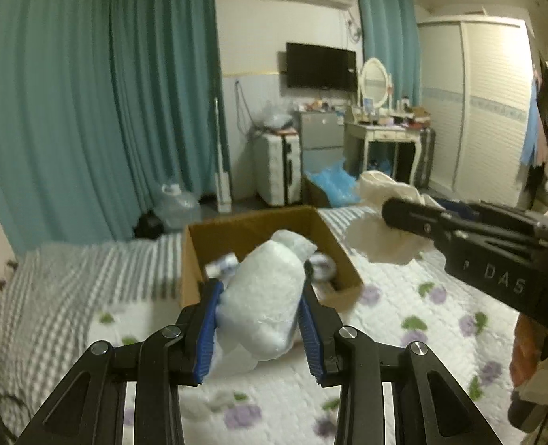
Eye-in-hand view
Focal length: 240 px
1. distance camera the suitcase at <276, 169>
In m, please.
1.77m
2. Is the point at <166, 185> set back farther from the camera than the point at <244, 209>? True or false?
false
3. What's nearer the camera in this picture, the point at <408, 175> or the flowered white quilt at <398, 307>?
the flowered white quilt at <398, 307>
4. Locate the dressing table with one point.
<383, 137>
